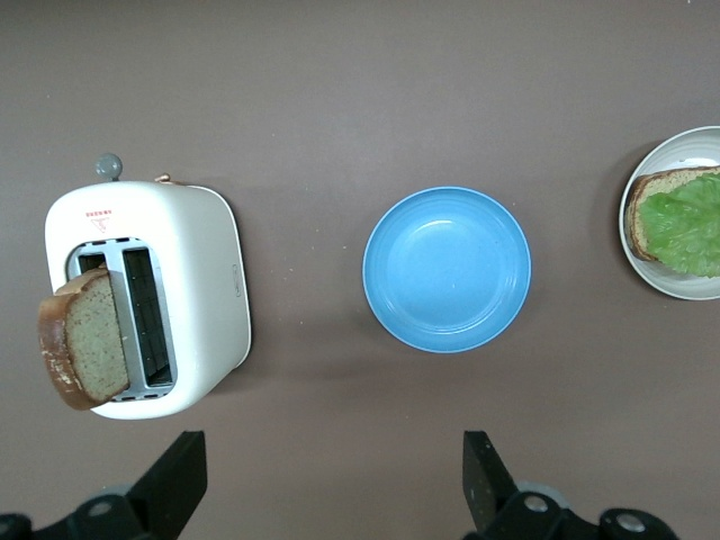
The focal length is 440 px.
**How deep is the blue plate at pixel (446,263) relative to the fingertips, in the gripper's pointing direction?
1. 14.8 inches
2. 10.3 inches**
1.

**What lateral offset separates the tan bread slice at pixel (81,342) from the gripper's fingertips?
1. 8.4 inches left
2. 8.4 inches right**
1.

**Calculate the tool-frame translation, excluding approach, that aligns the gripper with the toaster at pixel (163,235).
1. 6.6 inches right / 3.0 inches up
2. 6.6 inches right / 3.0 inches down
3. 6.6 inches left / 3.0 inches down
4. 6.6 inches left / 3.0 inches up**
4.

